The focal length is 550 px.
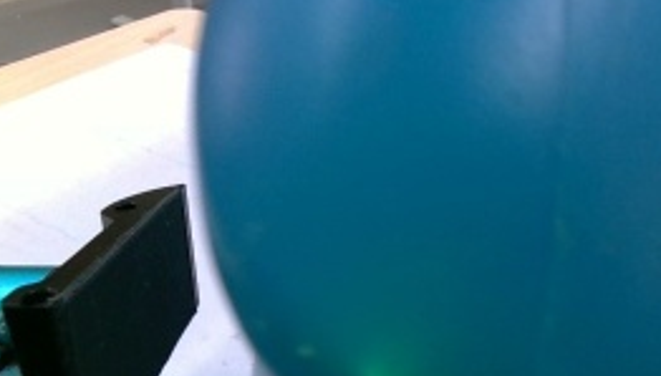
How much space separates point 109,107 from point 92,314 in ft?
0.998

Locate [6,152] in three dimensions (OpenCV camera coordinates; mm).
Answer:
(-173, -19, 305)

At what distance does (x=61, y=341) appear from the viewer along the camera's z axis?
6.7cm

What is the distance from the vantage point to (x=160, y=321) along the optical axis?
93 mm

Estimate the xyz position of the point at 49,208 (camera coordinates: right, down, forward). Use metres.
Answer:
(-0.133, 0.010, 0.269)

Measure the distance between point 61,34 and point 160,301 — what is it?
1.924m

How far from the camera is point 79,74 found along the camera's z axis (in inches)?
16.23

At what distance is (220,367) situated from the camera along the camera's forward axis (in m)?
0.201

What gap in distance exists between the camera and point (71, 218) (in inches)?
10.37

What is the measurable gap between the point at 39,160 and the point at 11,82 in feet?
0.435

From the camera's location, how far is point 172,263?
3.88 inches

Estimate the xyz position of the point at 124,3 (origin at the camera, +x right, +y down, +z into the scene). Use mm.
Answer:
(-736, -664, 2039)

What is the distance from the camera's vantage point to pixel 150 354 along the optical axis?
90 millimetres

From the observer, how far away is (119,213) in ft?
0.306

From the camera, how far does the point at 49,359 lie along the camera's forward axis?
68 millimetres

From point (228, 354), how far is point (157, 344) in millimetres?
119
